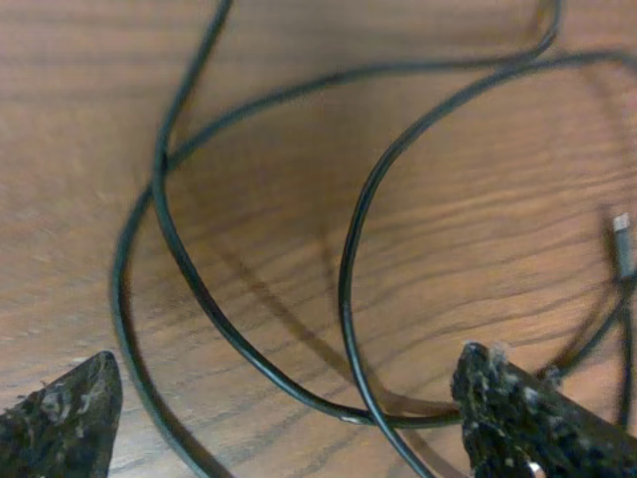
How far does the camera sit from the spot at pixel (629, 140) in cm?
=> 23.6 cm.
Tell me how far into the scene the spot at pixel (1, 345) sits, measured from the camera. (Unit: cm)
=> 14.8 cm.
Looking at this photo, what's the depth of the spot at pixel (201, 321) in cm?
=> 16.7 cm.
